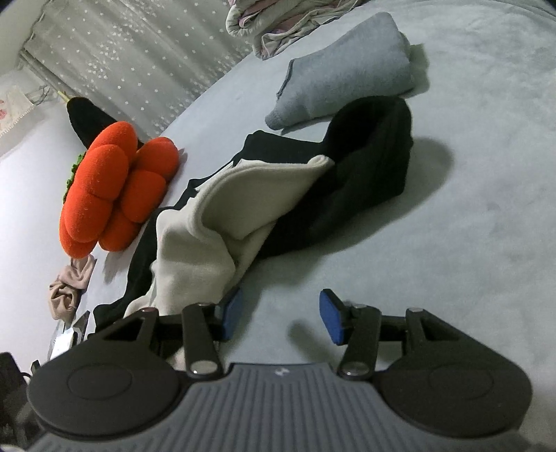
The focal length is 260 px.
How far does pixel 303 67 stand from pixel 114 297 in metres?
0.543

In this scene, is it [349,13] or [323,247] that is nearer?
[323,247]

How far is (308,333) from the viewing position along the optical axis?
6.33 inches

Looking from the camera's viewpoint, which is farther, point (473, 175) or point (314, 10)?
point (314, 10)

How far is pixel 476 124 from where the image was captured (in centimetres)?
15.1

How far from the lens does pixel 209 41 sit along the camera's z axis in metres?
1.598

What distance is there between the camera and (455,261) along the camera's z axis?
12.3 centimetres

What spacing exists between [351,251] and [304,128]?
7.80 inches

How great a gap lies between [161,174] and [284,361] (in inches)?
20.73

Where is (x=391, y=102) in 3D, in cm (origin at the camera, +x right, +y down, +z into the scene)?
(7.6, -8.9, 15.4)

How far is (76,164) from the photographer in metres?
0.461

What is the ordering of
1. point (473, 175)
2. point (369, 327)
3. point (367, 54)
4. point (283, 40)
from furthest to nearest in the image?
1. point (283, 40)
2. point (367, 54)
3. point (473, 175)
4. point (369, 327)

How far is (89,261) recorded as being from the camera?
755mm

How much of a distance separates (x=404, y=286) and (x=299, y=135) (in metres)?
0.232

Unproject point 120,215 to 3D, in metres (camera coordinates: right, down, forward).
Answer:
(-0.369, -0.036, 0.509)

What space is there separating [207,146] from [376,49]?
41.7 cm

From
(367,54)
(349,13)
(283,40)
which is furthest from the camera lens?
(283,40)

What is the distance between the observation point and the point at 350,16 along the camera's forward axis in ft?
1.679

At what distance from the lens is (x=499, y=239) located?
0.358ft

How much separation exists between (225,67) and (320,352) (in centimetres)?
222.2

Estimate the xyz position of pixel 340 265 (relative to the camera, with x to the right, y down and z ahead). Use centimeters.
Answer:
(4.0, 2.4, 17.5)

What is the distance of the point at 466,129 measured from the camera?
0.156 meters

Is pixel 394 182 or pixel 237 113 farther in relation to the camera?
pixel 237 113
